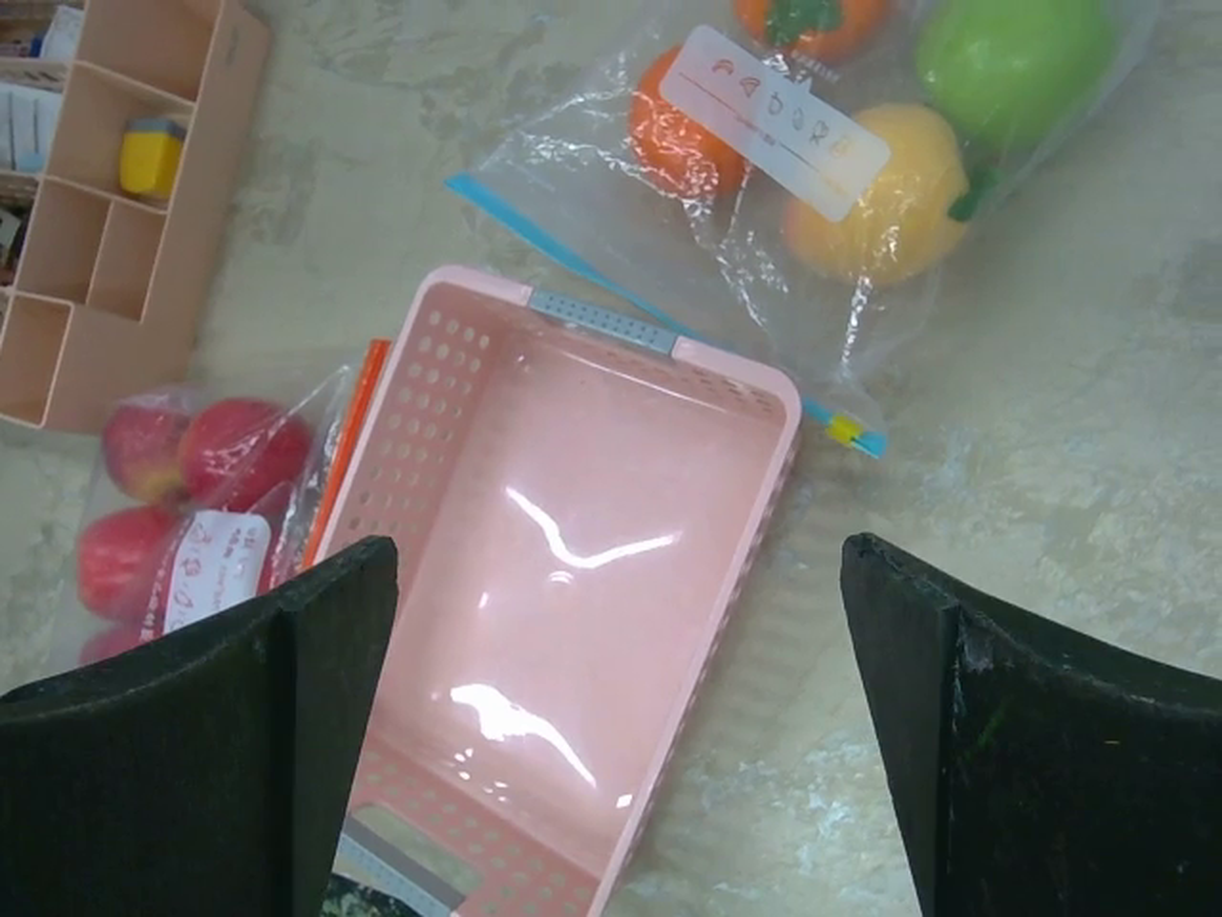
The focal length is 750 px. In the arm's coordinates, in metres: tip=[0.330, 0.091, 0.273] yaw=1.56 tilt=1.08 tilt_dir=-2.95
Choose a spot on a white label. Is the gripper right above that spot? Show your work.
White label: pixel (812, 148)
Where the gripper would land: (800, 567)
Offset right in the image ≈ 0.024 m
Offset up in the image ≈ 0.189 m
Image right, in the arm's axes = (cos(yaw), sin(yaw)) = (cos(1.56), sin(1.56)) = (0.011, 1.000)
Image up, in the arm's axes = (-sin(yaw), cos(yaw)) = (-1.000, 0.011)
Move = offset right × image right + offset up × image up = 0.024 × (0.011, 1.000) + 0.189 × (-1.000, 0.011) = (-0.189, 0.026) m
New position = tip + move = (0.330, 0.091) + (-0.189, 0.026) = (0.141, 0.117) m
Distance to move = √((-0.189)² + 0.026²) = 0.191 m
Lined up (within 0.02 m)? 0.191 ≥ 0.02, so no
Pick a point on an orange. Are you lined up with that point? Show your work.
Orange: pixel (690, 163)
Where the gripper would land: (800, 567)
Offset right in the image ≈ -0.039 m
Offset up in the image ≈ 0.204 m
Image right, in the arm's axes = (cos(yaw), sin(yaw)) = (cos(1.56), sin(1.56)) = (0.011, 1.000)
Image up, in the arm's axes = (-sin(yaw), cos(yaw)) = (-1.000, 0.011)
Move = offset right × image right + offset up × image up = -0.039 × (0.011, 1.000) + 0.204 × (-1.000, 0.011) = (-0.204, -0.037) m
New position = tip + move = (0.330, 0.091) + (-0.204, -0.037) = (0.126, 0.054) m
Distance to move = √((-0.204)² + (-0.037)²) = 0.207 m
Lined up (within 0.02 m)? 0.207 ≥ 0.02, so no
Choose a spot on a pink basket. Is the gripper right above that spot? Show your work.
Pink basket: pixel (569, 467)
Where the gripper would land: (800, 567)
Offset right in the image ≈ -0.131 m
Offset up in the image ≈ 0.061 m
Image right, in the arm's axes = (cos(yaw), sin(yaw)) = (cos(1.56), sin(1.56)) = (0.011, 1.000)
Image up, in the arm's axes = (-sin(yaw), cos(yaw)) = (-1.000, 0.011)
Move = offset right × image right + offset up × image up = -0.131 × (0.011, 1.000) + 0.061 × (-1.000, 0.011) = (-0.062, -0.130) m
New position = tip + move = (0.330, 0.091) + (-0.062, -0.130) = (0.268, -0.039) m
Distance to move = √((-0.062)² + (-0.130)²) = 0.144 m
Lined up (within 0.02 m)? 0.144 ≥ 0.02, so no
